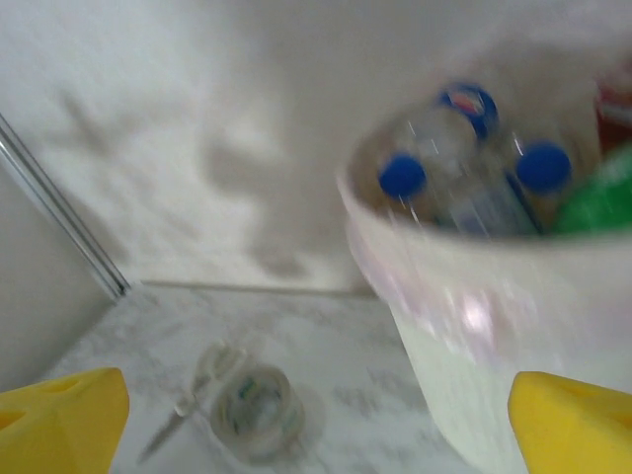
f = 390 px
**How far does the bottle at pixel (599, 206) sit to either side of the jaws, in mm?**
Right by 142 mm

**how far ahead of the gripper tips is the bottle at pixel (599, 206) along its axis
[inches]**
About 4.6 in

